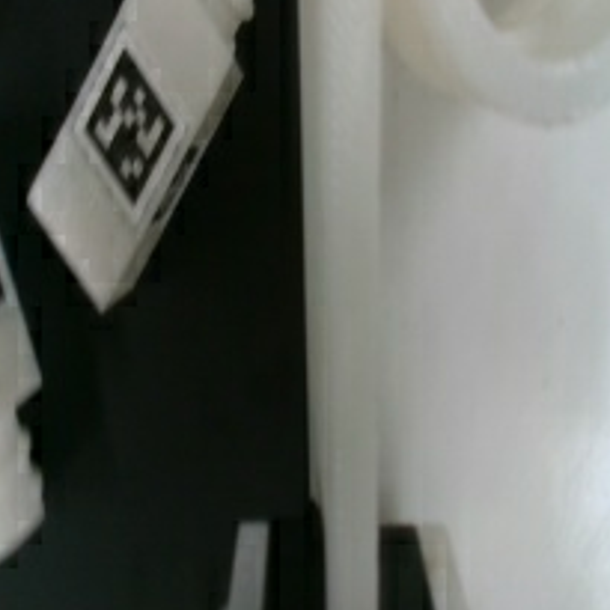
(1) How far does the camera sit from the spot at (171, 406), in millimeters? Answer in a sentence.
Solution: The camera is separated from the spot at (171, 406) by 185 millimeters.
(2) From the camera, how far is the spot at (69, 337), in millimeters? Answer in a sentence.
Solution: The z-distance from the camera to the spot at (69, 337) is 182 millimeters.
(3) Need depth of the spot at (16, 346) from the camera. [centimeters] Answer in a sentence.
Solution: The distance between the lens and the spot at (16, 346) is 17.3 centimeters.
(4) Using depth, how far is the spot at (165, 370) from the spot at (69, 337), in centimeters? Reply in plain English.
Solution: Straight-line distance, the spot at (165, 370) to the spot at (69, 337): 3.6 centimeters.
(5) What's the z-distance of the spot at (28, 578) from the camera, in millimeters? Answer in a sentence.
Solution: The camera is separated from the spot at (28, 578) by 190 millimeters.
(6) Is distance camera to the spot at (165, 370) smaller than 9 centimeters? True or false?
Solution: false
